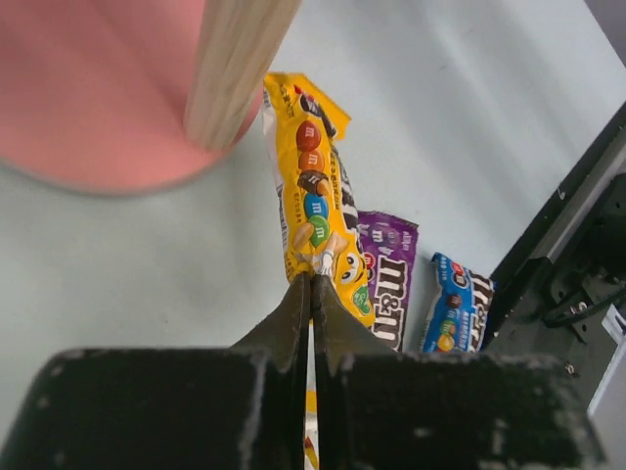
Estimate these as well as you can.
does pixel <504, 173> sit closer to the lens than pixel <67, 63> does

No.

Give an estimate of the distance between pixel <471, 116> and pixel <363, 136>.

It's about 12 cm.

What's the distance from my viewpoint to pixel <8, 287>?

Its depth is about 19 cm.

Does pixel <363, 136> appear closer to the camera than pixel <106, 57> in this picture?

No.

